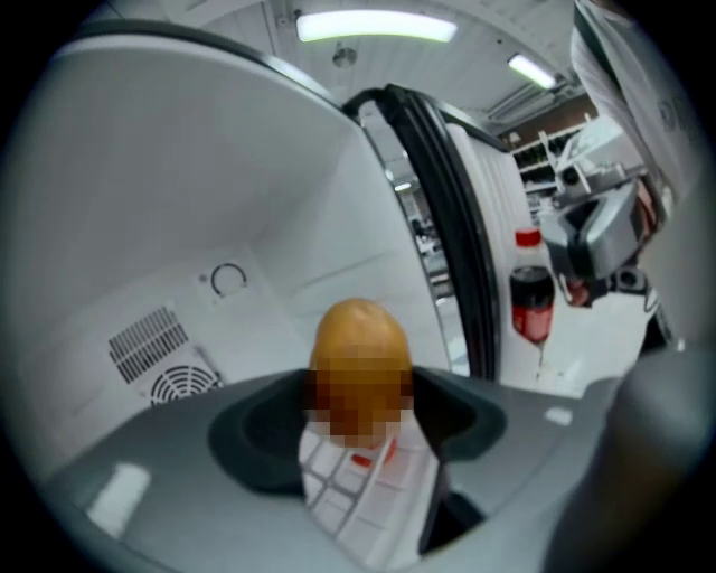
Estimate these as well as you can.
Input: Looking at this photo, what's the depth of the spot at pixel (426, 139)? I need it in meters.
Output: Roughly 0.10 metres.
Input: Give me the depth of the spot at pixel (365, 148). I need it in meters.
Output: Close to 0.11 metres.
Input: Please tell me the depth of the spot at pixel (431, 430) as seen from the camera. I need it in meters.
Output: Its depth is about 0.07 metres.
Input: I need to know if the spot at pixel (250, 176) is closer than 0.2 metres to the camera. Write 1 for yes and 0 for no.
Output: 1
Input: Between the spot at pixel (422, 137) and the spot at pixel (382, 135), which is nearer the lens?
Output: The spot at pixel (422, 137), by the look of it.
